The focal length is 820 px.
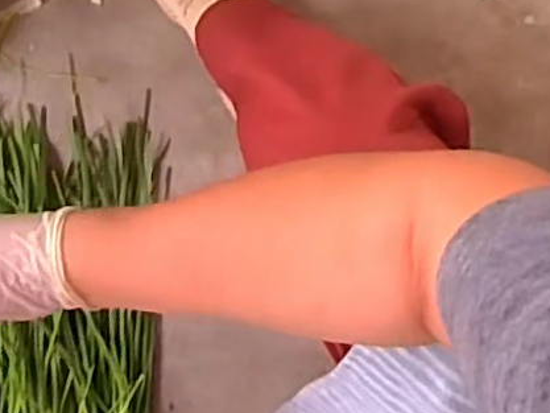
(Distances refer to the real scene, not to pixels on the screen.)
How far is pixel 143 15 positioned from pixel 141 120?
0.12 m

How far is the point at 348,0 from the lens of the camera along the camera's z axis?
2.886 ft

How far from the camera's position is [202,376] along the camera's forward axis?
871 mm

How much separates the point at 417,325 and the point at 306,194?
0.08m

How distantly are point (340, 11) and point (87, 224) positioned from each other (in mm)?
543

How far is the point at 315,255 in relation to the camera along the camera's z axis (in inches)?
15.11

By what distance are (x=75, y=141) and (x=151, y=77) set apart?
0.11m

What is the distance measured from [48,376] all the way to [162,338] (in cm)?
12.4

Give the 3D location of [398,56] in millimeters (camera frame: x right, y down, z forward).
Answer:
(130, -161, 884)

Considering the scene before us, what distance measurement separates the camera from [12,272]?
408mm

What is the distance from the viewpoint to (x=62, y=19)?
875 mm

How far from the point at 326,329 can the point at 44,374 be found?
20.09 inches

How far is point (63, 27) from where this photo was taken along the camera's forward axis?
2.872 feet

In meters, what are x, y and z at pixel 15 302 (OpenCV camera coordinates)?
(-0.136, 0.050, 0.421)

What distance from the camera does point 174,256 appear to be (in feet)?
1.30

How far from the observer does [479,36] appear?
35.01 inches

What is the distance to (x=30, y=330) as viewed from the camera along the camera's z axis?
825 millimetres

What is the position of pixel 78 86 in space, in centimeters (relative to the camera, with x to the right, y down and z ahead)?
(-21.5, -13.0, 87.3)
